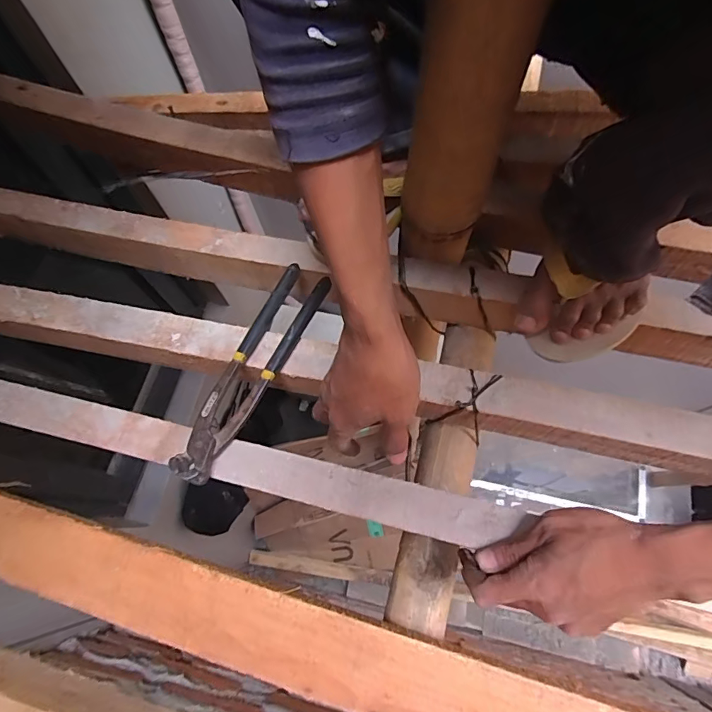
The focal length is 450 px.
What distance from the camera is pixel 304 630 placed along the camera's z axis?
333mm

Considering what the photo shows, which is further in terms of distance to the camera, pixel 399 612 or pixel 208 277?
pixel 208 277

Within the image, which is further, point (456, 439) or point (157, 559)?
point (456, 439)

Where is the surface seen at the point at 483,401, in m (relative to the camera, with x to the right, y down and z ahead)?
(0.108, 0.039, 0.379)

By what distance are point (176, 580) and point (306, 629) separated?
108 millimetres

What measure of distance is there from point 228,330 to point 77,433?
0.157 m

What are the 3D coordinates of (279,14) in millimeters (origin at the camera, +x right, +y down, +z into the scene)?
(-33, -148, 194)

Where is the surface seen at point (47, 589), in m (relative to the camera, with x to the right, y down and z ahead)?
(-0.244, 0.185, 0.353)

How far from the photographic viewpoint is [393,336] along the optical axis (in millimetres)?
280

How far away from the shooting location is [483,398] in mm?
380

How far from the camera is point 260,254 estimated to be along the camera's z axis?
0.467 meters

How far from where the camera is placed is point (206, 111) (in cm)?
60.9

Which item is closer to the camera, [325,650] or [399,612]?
[325,650]

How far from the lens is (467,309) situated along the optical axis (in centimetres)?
45.4

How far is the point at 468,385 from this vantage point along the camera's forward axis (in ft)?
1.272

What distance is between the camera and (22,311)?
1.461ft

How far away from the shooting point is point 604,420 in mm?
368

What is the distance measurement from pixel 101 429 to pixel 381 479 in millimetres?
250

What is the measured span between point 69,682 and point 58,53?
862 millimetres

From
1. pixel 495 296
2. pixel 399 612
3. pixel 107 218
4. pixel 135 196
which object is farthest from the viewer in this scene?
pixel 135 196

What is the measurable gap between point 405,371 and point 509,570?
15.8cm

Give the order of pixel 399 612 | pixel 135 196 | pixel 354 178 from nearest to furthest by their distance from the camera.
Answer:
pixel 354 178 → pixel 399 612 → pixel 135 196

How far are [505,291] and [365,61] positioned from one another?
262 millimetres
